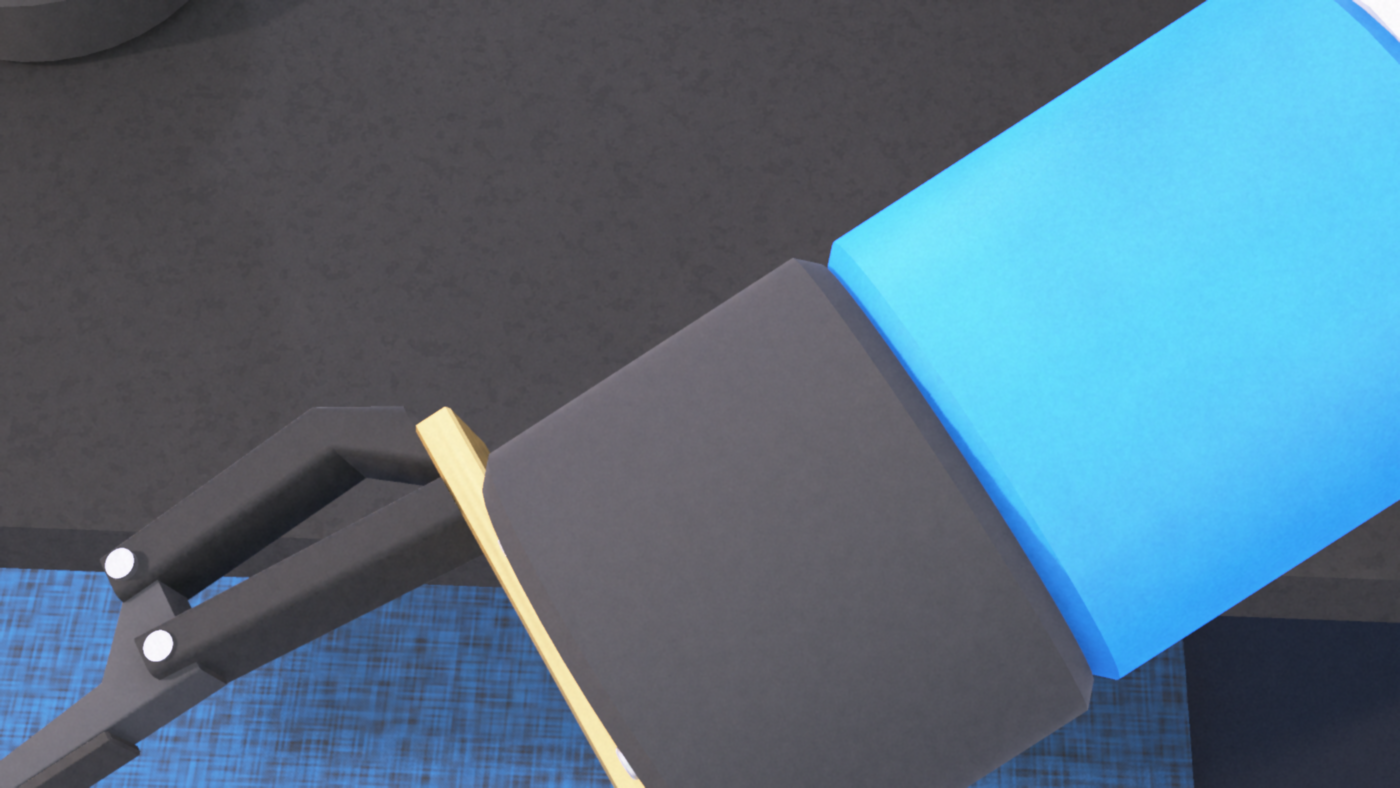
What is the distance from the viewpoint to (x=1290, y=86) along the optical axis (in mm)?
287

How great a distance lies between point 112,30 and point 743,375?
53.7cm

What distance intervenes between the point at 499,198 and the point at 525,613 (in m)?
0.442

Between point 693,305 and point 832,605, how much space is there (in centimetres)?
44.6

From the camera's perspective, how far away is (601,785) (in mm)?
1284

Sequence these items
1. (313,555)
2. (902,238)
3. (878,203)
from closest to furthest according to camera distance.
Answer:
1. (902,238)
2. (313,555)
3. (878,203)

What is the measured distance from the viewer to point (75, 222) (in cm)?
74.4

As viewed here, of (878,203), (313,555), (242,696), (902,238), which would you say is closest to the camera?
(902,238)

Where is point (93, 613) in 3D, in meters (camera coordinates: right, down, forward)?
(-0.355, 0.129, 1.347)

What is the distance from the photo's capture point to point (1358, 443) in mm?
289

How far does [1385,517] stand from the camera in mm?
678

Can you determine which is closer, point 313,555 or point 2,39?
point 313,555

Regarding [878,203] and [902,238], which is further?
[878,203]

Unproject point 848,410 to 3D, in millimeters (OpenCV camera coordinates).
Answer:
(18, 2, 284)

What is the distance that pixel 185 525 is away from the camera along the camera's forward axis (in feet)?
1.107

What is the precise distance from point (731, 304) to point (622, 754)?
0.063 metres

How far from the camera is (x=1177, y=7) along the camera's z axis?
0.790 metres

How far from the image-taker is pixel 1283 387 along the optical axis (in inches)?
11.12

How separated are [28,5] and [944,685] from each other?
55.6cm

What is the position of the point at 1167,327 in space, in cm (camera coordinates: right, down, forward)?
(5.7, -0.8, 28.1)

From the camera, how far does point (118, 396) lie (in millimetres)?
707

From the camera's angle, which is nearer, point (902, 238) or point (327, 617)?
point (902, 238)

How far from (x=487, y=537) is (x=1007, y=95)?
0.481 meters
